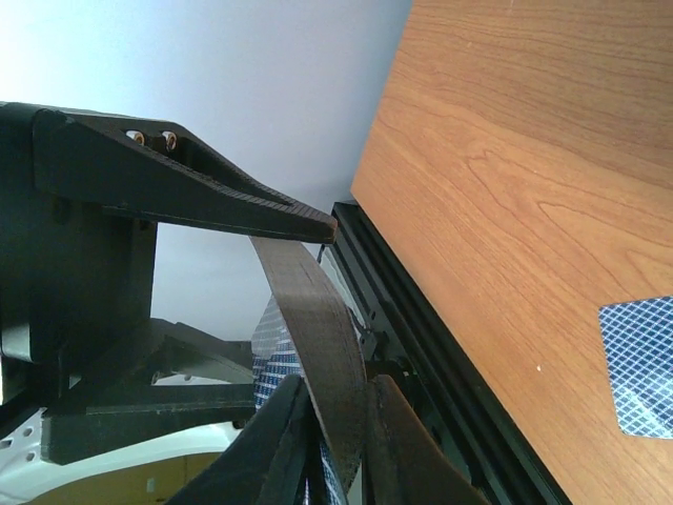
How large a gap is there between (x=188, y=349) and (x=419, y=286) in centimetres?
25.2

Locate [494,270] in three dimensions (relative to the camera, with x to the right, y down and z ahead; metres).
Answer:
(0.111, 0.013, 0.291)

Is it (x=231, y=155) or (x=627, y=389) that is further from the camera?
(x=231, y=155)

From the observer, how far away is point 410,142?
0.412 meters

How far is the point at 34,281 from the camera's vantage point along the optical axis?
108mm

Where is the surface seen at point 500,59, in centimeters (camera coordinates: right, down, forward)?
(12.1, -14.3, 30.4)

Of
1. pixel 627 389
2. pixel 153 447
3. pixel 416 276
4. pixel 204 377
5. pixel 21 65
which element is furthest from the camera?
pixel 21 65

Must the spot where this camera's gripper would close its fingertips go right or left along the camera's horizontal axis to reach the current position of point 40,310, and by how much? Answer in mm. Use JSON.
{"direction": "left", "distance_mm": 83}

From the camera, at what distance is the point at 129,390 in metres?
0.134

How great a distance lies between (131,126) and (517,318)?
244 mm

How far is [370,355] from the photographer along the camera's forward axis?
42.5cm

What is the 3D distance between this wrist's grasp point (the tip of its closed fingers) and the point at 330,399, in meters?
0.013

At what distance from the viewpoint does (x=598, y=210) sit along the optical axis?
0.222 metres

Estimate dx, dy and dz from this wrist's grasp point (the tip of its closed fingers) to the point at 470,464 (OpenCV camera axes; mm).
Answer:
(17, -4, -39)

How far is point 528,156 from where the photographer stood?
0.271 metres

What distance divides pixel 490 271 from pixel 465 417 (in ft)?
0.357

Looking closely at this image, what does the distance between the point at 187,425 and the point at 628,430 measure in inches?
7.98

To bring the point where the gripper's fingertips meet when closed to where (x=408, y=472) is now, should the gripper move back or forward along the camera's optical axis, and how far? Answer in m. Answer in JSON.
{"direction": "back", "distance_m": 0.041}

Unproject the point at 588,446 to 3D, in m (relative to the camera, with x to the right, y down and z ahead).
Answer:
(0.133, 0.103, 0.216)

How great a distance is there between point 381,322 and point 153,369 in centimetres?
29.6

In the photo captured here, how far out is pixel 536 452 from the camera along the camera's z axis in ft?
0.801

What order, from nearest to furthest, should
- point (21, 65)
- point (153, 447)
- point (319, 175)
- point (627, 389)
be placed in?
point (627, 389), point (153, 447), point (21, 65), point (319, 175)

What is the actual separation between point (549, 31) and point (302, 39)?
288 mm

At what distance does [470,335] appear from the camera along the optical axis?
307 millimetres

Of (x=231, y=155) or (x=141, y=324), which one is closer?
(x=141, y=324)

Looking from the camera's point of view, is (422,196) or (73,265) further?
(422,196)

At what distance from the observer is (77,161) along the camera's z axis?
10.1cm
